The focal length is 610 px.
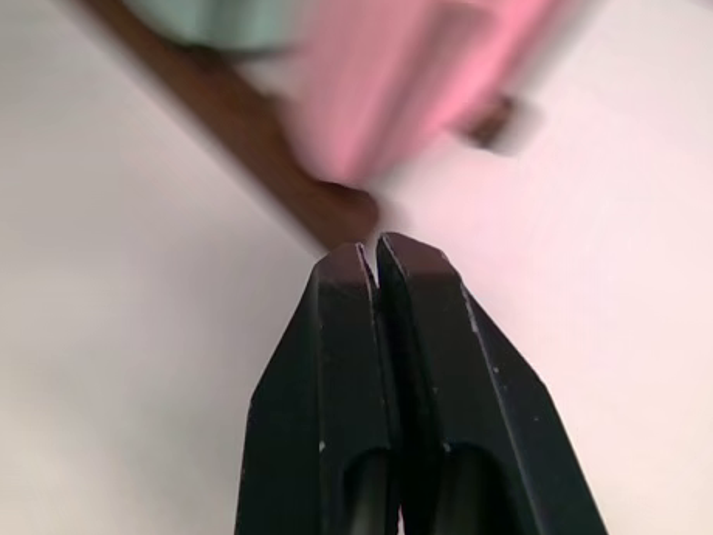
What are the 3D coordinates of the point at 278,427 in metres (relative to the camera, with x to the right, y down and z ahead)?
(-0.008, 0.016, 0.062)

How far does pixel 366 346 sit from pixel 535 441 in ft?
0.064

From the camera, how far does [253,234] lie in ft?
0.699

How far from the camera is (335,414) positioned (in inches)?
2.44

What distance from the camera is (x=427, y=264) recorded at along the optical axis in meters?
0.080

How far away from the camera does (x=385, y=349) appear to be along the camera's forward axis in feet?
0.247

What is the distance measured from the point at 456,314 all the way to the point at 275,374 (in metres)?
0.022

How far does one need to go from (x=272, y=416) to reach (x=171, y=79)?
18.8cm

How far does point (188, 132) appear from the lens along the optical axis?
0.748ft

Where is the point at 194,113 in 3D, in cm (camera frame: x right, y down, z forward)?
(-6.1, -5.7, 22.2)

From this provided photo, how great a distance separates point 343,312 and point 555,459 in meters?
0.027

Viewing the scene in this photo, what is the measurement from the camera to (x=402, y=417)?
7.0 centimetres

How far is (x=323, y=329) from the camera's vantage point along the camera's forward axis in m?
0.071

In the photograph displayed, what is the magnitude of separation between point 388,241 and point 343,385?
0.090 feet

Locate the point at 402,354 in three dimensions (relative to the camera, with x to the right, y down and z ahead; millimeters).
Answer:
(5, 10, 72)

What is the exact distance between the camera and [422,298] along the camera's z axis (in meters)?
0.073

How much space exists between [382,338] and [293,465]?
2.3 cm

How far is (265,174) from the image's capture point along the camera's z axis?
8.20 inches
